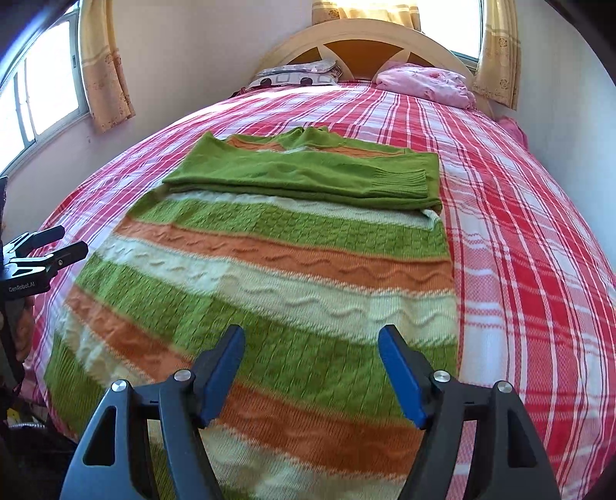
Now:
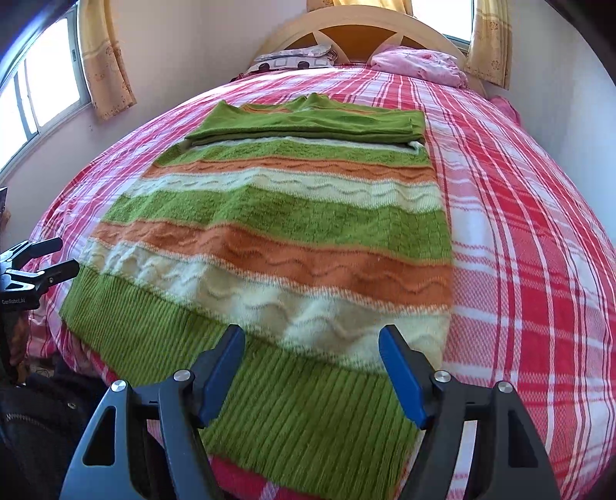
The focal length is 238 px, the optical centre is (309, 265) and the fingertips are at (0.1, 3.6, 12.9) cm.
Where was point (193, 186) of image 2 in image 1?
[159, 268]
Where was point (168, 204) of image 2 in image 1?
[132, 290]
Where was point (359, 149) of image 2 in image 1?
[359, 224]
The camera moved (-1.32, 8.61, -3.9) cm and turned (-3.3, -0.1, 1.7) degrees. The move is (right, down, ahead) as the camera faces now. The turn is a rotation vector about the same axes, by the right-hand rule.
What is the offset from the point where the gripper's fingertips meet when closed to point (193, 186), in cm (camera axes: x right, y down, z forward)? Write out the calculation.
Same point in image 1: (159, 268)
Lens distortion: too large to triangulate
Depth ~ 23.7 cm
Right of the camera ~ -13.2 cm
Down from the camera ~ -9.1 cm
Offset = (right, down, depth) - fingertips = (-13.2, -9.1, 23.7) - (0.1, 3.6, 12.9) = (-13.3, -12.7, 10.8) cm
Between the fingers? no
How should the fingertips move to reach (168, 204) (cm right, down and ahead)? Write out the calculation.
Same point in image 1: (132, 290)
Lens distortion: too large to triangulate
Depth ~ 21.8 cm
Right of the camera ~ -15.4 cm
Down from the camera ~ -6.7 cm
Offset = (right, down, depth) - fingertips = (-15.4, -6.7, 21.8) - (0.1, 3.6, 12.9) = (-15.5, -10.3, 8.9) cm
Between the fingers? no
